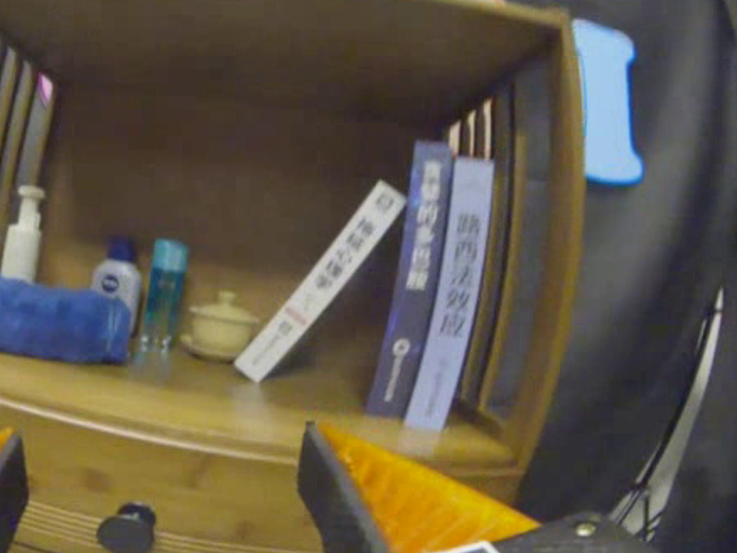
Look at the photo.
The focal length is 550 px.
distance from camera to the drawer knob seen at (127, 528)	0.292 metres
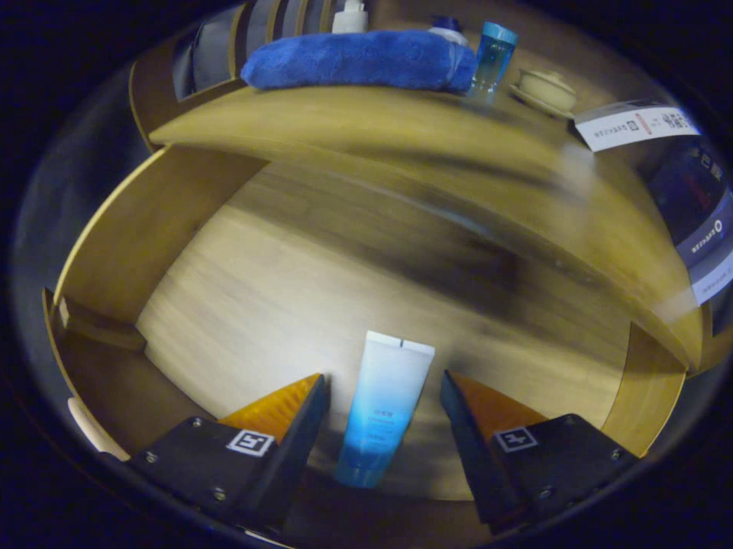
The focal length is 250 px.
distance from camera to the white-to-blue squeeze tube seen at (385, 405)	0.123 metres
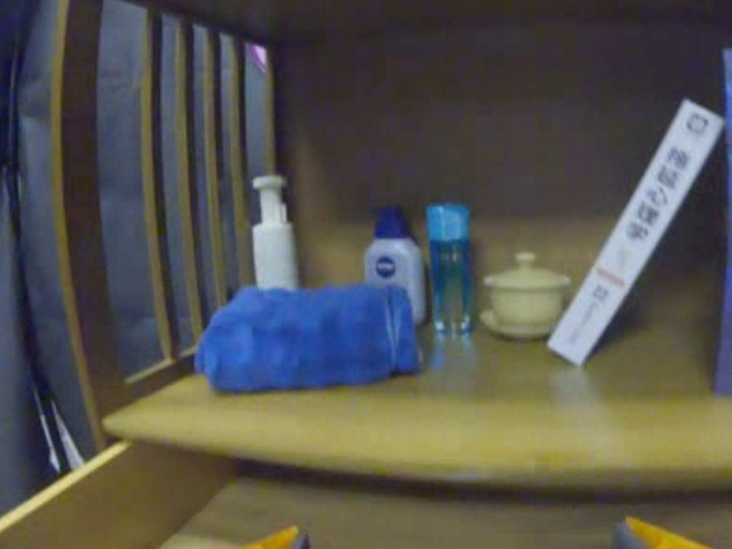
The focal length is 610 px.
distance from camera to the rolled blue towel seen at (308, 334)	0.448 metres
